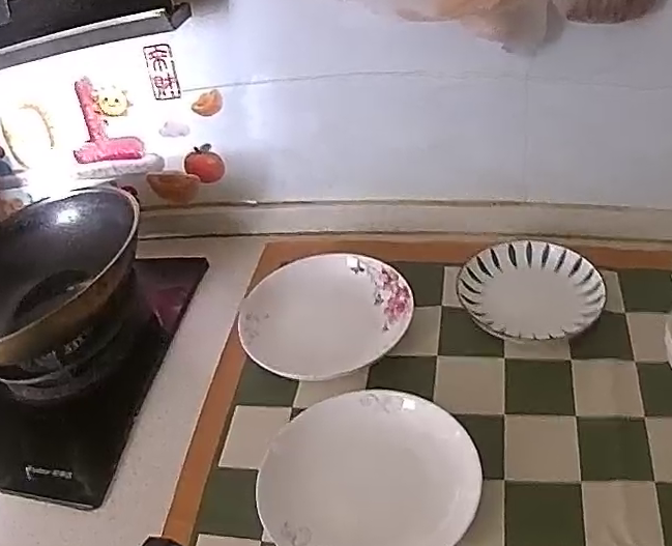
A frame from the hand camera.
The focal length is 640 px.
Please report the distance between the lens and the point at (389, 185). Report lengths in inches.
33.8 in.
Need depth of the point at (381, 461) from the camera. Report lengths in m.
0.606 m.
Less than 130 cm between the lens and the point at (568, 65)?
Yep.
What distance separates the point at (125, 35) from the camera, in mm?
672 mm.
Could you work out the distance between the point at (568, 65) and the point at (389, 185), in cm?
28.8 cm.
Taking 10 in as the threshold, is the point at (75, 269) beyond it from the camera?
Yep.
